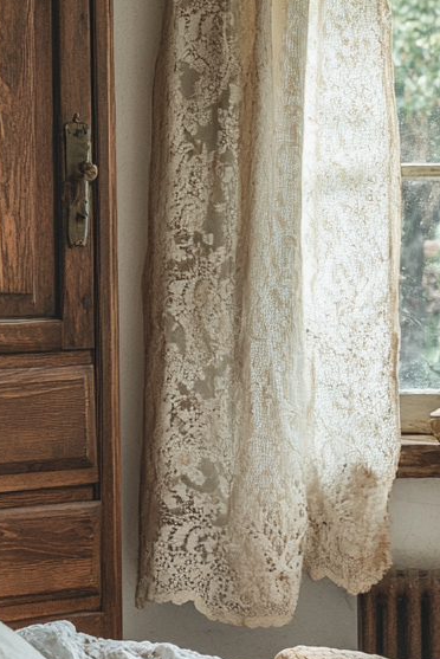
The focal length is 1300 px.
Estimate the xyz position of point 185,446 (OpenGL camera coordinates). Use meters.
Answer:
(-0.07, -0.24, -2.68)

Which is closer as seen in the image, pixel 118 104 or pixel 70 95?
pixel 70 95

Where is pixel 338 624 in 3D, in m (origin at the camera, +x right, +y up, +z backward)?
(0.26, -0.65, -2.85)

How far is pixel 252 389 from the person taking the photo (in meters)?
2.63

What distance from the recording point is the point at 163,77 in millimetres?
2678

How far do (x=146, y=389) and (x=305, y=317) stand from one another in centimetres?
37

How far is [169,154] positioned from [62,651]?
4.21ft

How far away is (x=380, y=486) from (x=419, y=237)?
0.60 m

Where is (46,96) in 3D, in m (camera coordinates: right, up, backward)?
(-0.31, 0.42, -2.32)

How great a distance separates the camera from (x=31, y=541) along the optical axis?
231 centimetres

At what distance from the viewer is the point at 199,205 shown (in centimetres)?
267

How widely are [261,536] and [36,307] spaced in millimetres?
690

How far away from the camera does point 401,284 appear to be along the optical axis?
2.94m

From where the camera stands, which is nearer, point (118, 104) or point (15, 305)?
point (15, 305)

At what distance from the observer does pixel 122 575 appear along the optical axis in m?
2.63

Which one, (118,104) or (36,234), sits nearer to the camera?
(36,234)

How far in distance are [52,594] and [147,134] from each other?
40.4 inches

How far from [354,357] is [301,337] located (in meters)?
0.13

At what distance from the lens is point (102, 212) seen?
236cm

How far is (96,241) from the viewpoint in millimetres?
2364

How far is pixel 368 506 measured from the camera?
2688mm
